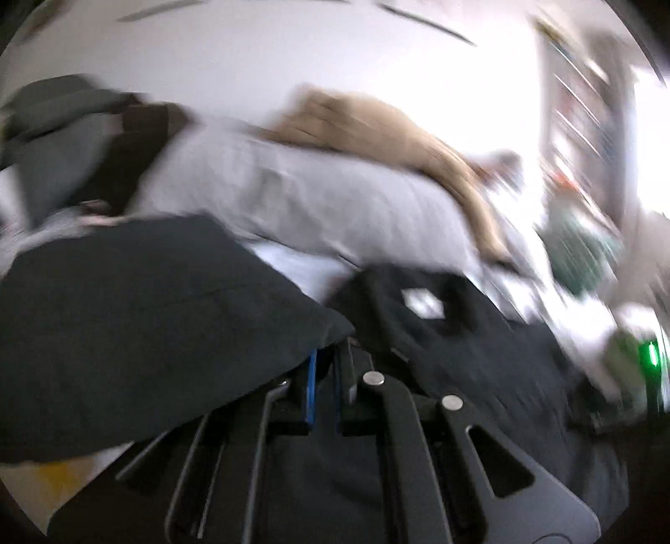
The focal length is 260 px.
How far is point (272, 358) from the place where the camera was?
7.6 cm

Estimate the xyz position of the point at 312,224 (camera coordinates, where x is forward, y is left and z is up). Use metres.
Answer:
(0.462, 0.022, 0.081)

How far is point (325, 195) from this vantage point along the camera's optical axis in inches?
18.02

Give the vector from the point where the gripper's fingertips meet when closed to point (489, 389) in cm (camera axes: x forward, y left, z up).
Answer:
(10.1, -19.1, -10.5)

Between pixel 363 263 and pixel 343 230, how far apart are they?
7.5 cm

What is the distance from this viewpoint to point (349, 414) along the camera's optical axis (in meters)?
0.063

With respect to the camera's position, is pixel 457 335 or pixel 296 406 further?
pixel 457 335

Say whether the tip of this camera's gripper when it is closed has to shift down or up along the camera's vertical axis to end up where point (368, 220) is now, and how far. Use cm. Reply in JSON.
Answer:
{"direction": "up", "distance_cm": 12.4}

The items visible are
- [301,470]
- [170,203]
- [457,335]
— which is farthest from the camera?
[170,203]

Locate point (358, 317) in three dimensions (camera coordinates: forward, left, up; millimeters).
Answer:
(335, -45, -64)

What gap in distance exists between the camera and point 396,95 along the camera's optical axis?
0.810 metres

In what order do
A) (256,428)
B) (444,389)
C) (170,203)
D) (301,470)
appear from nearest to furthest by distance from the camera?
(256,428) → (301,470) → (444,389) → (170,203)

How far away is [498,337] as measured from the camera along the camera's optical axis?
31.2cm

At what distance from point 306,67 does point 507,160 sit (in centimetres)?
83.5

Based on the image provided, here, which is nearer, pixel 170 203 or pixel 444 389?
pixel 444 389

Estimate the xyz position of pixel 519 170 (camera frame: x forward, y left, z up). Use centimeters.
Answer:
(71.8, -73.6, 37.1)

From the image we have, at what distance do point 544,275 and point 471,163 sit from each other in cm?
57.4

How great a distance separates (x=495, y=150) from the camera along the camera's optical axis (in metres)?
0.927

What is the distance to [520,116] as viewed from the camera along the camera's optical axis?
0.829 metres

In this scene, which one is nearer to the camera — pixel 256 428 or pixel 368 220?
pixel 256 428

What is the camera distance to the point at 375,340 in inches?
11.82

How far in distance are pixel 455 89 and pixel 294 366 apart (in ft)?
3.923

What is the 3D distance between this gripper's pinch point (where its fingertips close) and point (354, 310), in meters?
0.225

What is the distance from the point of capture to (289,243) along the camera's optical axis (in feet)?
1.568

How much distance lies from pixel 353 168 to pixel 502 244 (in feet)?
1.488

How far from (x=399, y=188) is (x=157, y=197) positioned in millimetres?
488

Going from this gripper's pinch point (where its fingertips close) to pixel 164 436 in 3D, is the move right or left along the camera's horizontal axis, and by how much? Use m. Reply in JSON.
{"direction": "left", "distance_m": 0.042}
